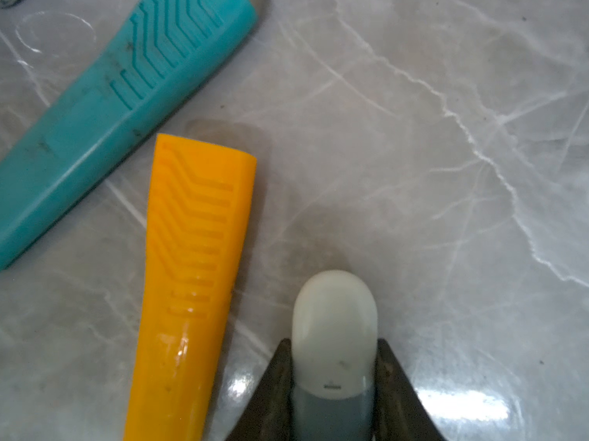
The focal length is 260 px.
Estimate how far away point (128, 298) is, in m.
0.100
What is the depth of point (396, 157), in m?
0.101
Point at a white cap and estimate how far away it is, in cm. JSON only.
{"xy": [334, 318], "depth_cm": 8.1}
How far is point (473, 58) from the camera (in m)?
0.103
